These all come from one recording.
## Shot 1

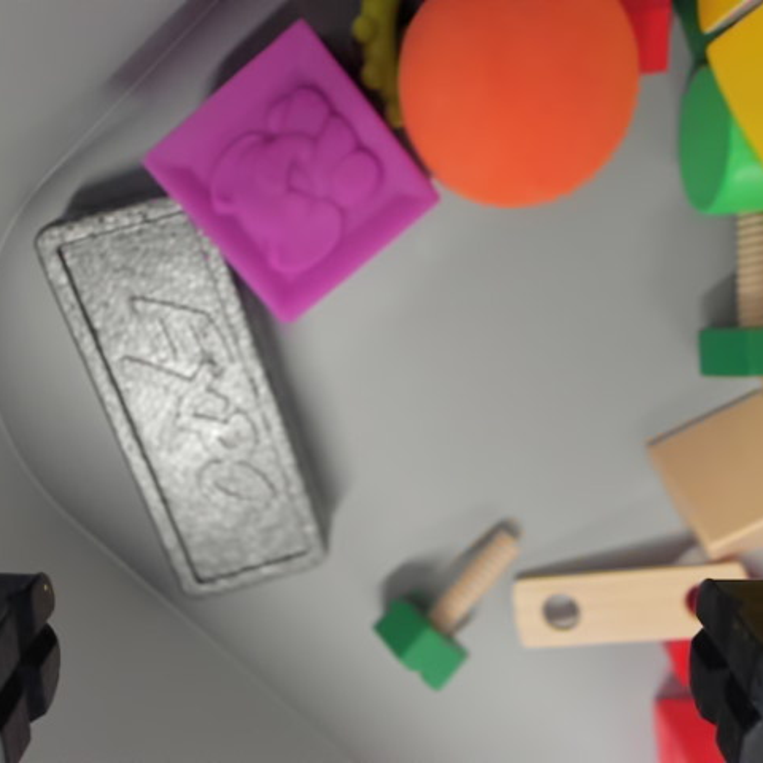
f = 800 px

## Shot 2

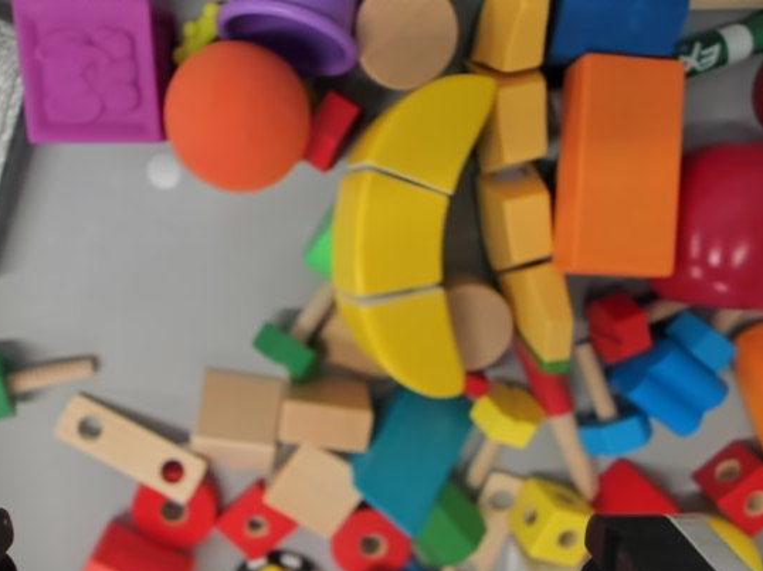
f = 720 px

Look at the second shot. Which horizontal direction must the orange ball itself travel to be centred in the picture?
Right

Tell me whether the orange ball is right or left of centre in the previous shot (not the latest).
Right

